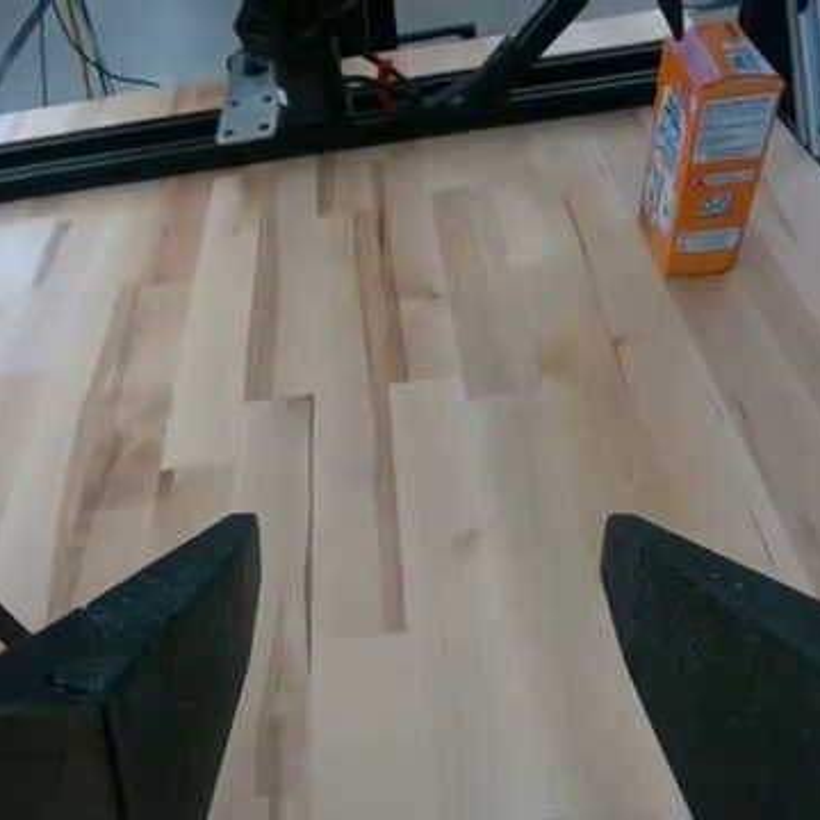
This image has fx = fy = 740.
How far is the orange box at pixel [720, 87] displaced sideways from the gripper fingers? [metres] Just the number. Use signs: + is right.
=> 0.170
What is the distance between the camera and the orange box at pixel [720, 87]? [metres] Just the number.
=> 0.374
